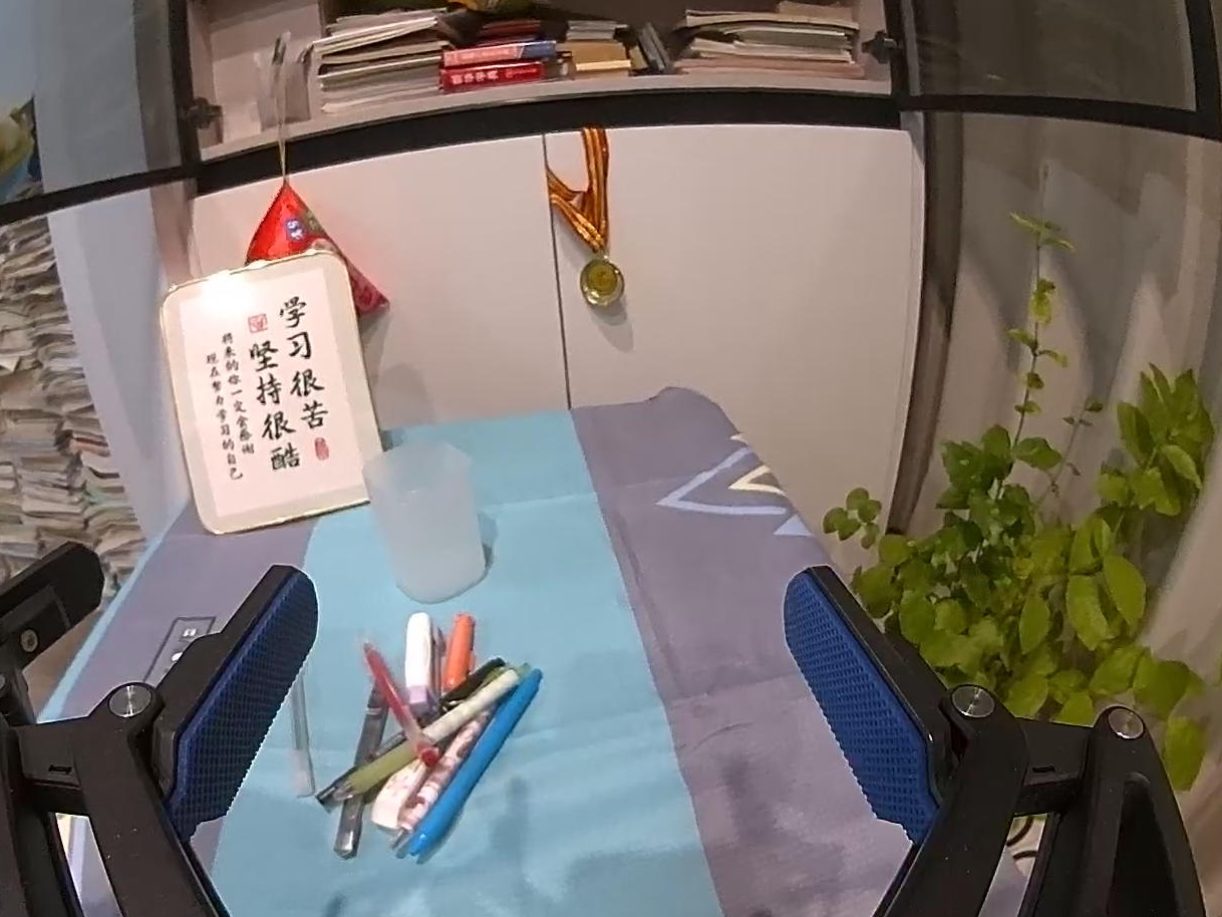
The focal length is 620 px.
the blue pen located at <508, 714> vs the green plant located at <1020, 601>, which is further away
The green plant

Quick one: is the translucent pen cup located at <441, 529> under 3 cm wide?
No

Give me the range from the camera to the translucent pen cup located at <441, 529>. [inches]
16.0 in

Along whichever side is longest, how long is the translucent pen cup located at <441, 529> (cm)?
11.5 cm

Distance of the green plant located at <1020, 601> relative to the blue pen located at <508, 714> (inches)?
20.9 in

